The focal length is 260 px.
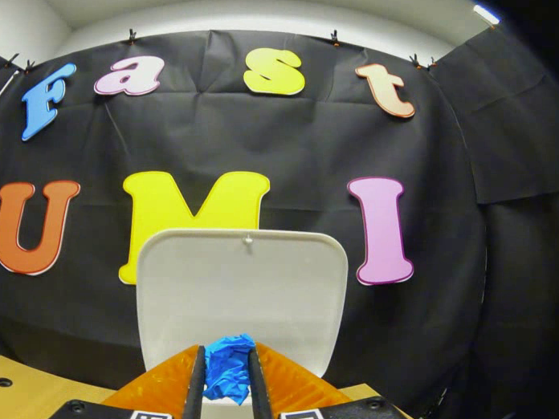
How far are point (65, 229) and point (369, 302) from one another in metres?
0.755

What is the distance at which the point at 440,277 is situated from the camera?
1.824ft

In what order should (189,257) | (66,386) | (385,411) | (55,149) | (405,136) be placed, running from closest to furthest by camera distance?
(385,411) → (189,257) → (66,386) → (55,149) → (405,136)

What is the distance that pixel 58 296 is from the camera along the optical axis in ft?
1.229

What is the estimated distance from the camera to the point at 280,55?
0.730 m

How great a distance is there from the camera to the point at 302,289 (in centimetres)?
20.1

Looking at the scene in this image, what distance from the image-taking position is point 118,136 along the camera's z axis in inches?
20.72

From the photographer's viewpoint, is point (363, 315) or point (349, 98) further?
point (349, 98)

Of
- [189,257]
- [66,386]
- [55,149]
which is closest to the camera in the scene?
[189,257]

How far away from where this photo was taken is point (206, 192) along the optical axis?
0.549m

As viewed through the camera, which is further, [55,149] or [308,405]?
[55,149]

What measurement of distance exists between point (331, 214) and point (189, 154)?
371mm

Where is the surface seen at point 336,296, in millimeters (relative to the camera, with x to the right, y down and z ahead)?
(52, 82, 206)

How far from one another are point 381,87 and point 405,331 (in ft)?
2.676

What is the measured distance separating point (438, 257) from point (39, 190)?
3.404ft

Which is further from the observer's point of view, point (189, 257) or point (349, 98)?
point (349, 98)

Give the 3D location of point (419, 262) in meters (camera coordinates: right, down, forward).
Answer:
(0.370, 0.140, 0.583)

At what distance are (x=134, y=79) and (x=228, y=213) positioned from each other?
0.543 metres

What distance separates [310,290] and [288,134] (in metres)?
0.548

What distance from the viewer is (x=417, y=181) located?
0.624 m

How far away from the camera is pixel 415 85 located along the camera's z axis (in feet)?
2.236

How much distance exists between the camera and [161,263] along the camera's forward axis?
0.179 m

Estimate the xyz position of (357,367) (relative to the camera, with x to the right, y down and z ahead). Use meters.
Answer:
(0.231, 0.456, 0.539)
